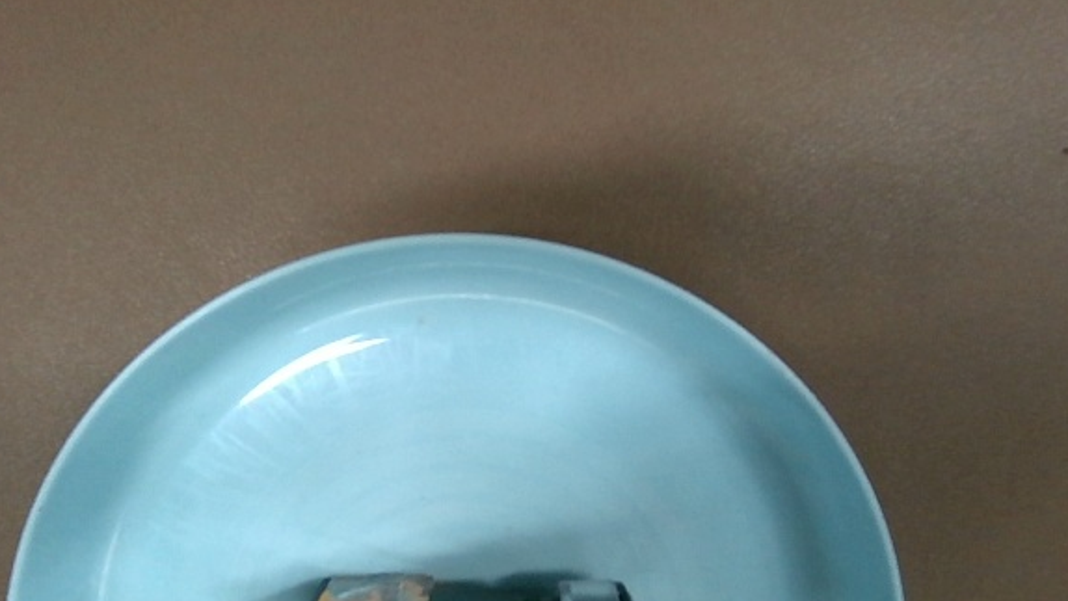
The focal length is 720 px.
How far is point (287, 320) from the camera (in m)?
0.14
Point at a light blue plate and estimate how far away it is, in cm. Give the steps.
Location: (440, 404)
Edges: (41, 490), (871, 496)
Span in pixels = sqrt((871 - 41)**2 + (496 - 490)**2) = 830 px
Actual span ~ 16.4 cm
Distance = focal length * actual span / span in pixels = 720 * 16.4 / 830 = 14.2 cm
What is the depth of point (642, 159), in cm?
15.3
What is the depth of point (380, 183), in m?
0.15
